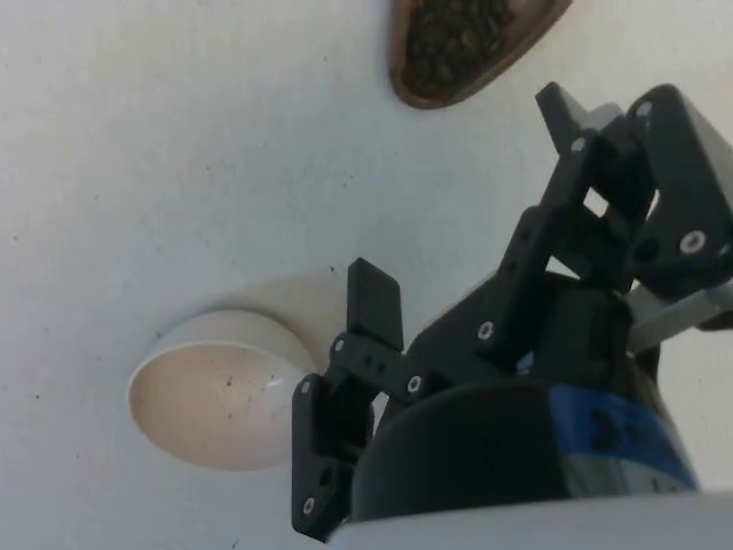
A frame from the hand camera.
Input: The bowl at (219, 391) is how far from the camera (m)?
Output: It's 0.474 m away.
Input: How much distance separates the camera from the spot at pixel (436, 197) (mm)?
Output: Roughly 384 mm from the viewpoint.
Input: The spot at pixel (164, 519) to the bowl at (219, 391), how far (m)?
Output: Close to 0.184 m.
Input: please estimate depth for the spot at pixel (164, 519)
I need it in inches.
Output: 23.2 in.
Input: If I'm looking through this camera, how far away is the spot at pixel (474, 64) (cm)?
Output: Roughly 32.2 cm from the viewpoint.
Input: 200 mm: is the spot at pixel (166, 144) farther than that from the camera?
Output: yes
